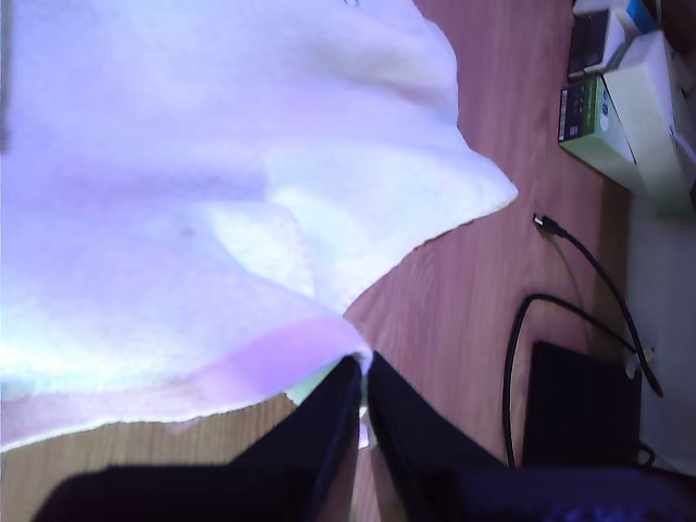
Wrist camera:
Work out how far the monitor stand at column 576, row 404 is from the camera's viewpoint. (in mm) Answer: ~376 mm
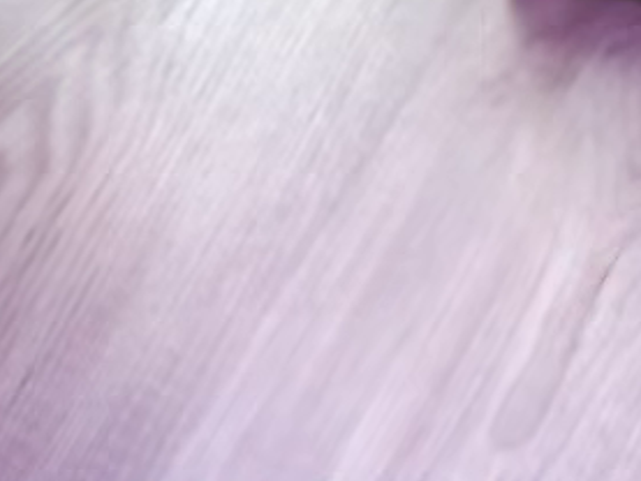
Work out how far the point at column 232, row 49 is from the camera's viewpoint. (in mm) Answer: ~362 mm
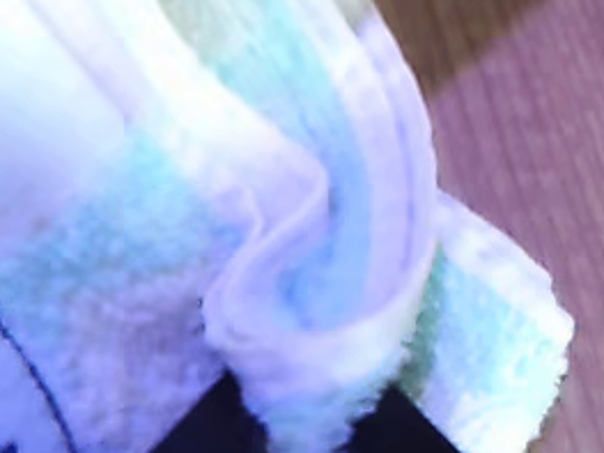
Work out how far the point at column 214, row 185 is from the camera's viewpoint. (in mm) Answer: ~123 mm
